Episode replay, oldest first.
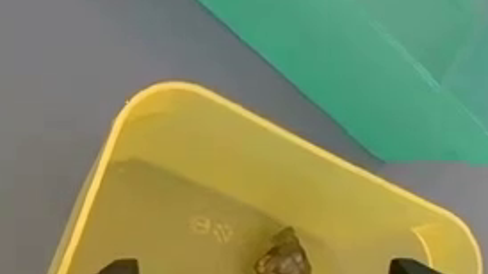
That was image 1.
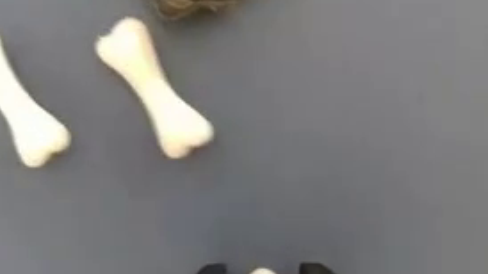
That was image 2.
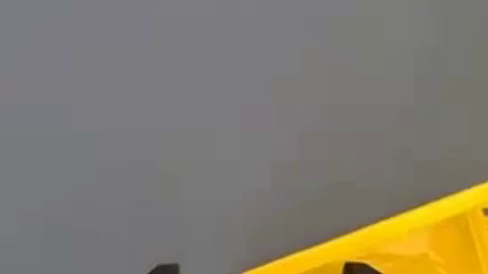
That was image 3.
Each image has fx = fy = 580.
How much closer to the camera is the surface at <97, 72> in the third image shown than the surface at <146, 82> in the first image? 2.8 cm
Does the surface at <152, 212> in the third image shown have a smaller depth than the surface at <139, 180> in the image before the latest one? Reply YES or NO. NO
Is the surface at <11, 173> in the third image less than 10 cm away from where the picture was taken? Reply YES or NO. NO
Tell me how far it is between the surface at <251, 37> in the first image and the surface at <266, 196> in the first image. 6.4 cm
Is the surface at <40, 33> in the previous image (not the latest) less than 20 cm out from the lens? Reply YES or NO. YES
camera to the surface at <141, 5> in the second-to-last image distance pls 10.2 cm
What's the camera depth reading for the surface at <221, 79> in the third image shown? 19.3 cm
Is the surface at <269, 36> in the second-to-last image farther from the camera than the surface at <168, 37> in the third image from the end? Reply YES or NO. NO
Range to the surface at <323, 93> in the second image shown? 10.5 cm
